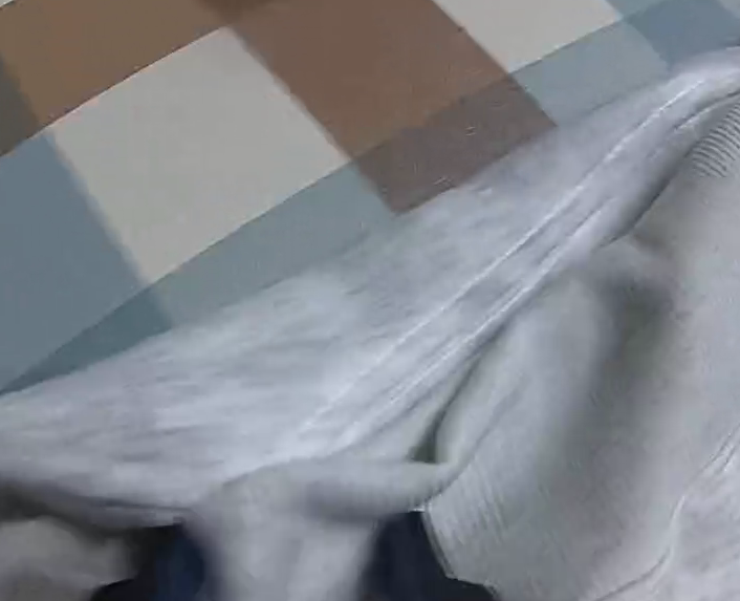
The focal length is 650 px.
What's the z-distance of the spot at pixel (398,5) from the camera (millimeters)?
about 207 mm
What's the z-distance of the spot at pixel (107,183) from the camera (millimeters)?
about 176 mm
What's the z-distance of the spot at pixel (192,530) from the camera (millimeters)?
about 106 mm
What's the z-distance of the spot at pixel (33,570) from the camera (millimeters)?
about 107 mm
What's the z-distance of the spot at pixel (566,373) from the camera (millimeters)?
about 137 mm
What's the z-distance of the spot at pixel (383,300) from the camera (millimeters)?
about 135 mm
